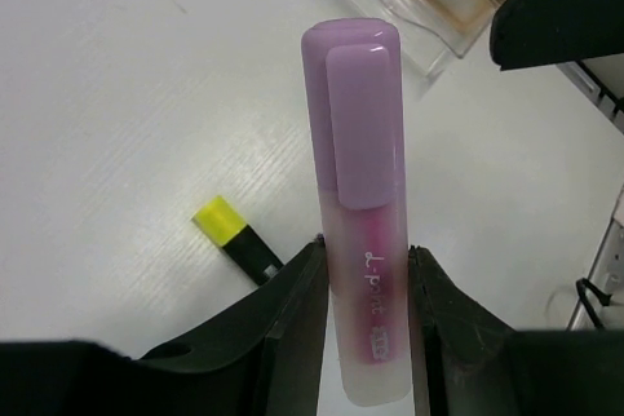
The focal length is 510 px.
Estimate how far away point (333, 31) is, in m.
0.115
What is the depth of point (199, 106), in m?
0.412
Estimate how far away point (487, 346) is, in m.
0.074
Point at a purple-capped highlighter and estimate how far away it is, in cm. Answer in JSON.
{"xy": [349, 56], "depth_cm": 11.4}
